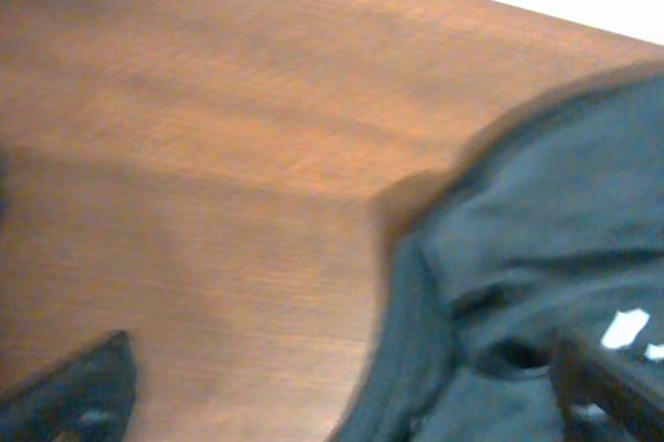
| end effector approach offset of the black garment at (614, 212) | 18.9 cm. |
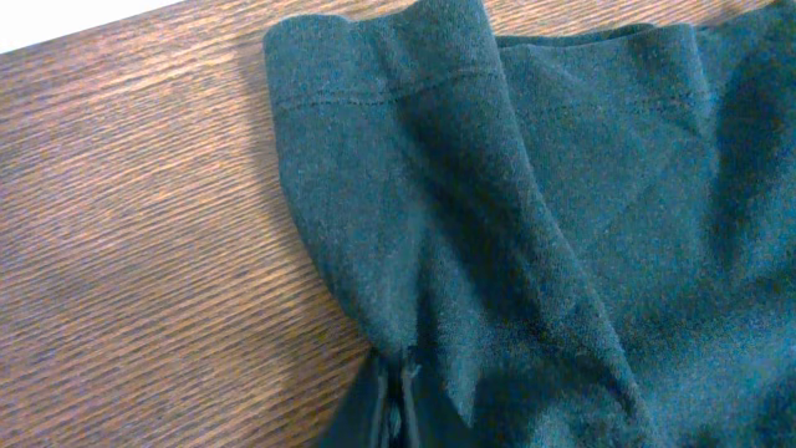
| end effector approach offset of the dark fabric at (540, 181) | 4.2 cm. |
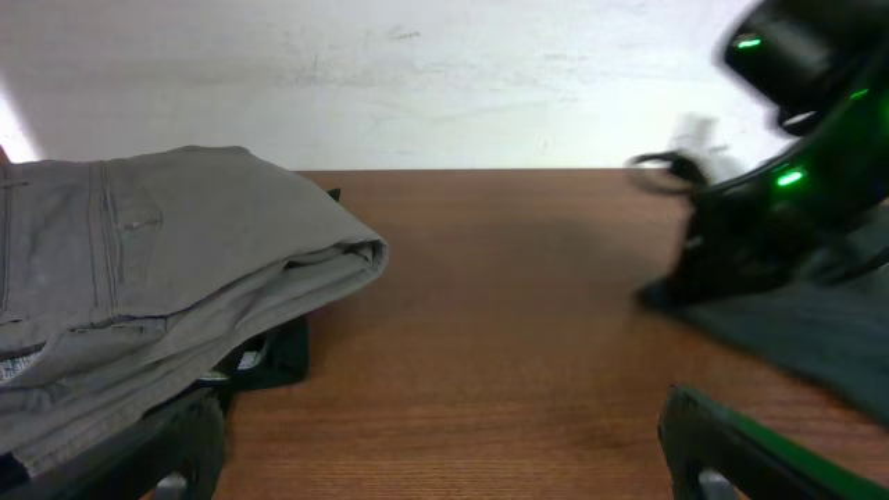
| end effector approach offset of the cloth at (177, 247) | 20.3 cm. |
